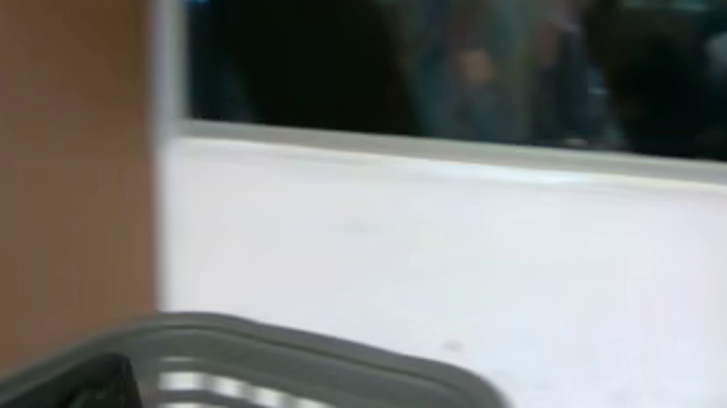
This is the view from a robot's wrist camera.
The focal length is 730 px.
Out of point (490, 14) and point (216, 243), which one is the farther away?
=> Point (216, 243), it's more distant.
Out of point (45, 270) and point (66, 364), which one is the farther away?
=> Point (45, 270), it's more distant.
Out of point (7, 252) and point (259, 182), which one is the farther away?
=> Point (259, 182), it's more distant.
